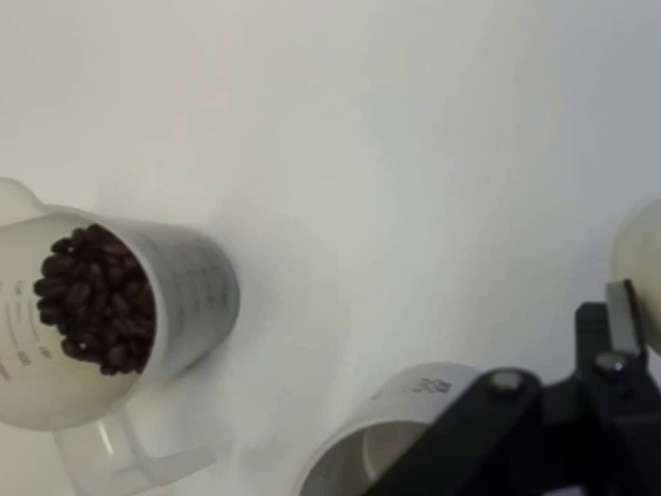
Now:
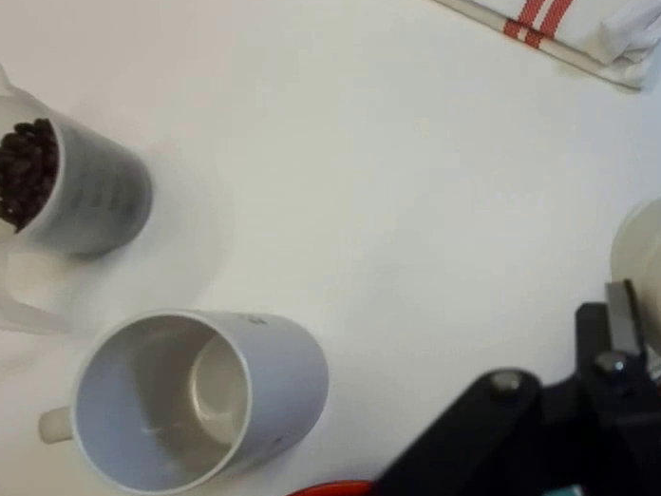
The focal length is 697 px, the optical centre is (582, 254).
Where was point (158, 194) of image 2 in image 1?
[240, 268]
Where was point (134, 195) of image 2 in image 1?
[223, 282]
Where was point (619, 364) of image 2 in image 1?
on the gripper
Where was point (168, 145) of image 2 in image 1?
[230, 207]
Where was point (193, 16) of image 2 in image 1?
[198, 39]
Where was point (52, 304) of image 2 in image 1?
[166, 432]
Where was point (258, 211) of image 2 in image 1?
[368, 253]
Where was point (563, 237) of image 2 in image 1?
out of view
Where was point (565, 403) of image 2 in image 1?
on the gripper
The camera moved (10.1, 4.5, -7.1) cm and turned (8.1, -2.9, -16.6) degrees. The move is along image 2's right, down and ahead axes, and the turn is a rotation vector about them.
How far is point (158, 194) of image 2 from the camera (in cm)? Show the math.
Match in image 1: (240, 268)
Lens distortion: small
Without the rotation = (240, 268) rotated by (-8.1, 2.9, 16.6) degrees = (277, 273)
Shift in x = 277 - 158 = 119 px
Pixels from centre = 277 - 582 = -305 px
Depth = (focal length · move right - pixels from centre · move ahead) / shift = (697 · 10.1 - (-305) · (-7.1)) / 119 = (7039.7 - 2165.5) / 119 = 4874.2 / 119 = 41.0 cm
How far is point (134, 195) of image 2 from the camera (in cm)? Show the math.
Match in image 1: (223, 282)
Lens distortion: small
Without the rotation = (223, 282) rotated by (-8.1, 2.9, 16.6) degrees = (257, 281)
Shift in x = 257 - 134 = 123 px
Pixels from centre = 257 - 582 = -325 px
Depth = (focal length · move right - pixels from centre · move ahead) / shift = (697 · 10.1 - (-325) · (-7.1)) / 123 = (7039.7 - 2307.5) / 123 = 4732.2 / 123 = 38.5 cm
